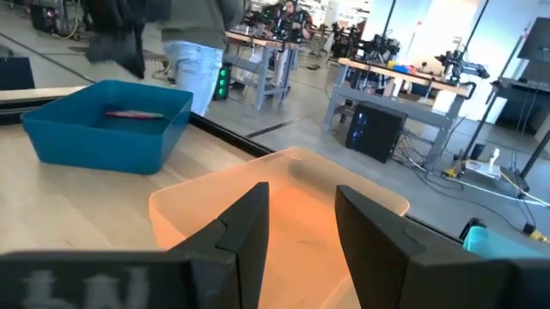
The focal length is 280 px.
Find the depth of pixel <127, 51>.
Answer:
14.0 in
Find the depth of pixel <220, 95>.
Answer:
139.0 in
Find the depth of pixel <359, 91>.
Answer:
119.4 in
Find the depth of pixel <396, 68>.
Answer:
110.0 in
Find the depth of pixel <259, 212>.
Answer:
3.2 in
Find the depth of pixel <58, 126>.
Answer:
14.4 in
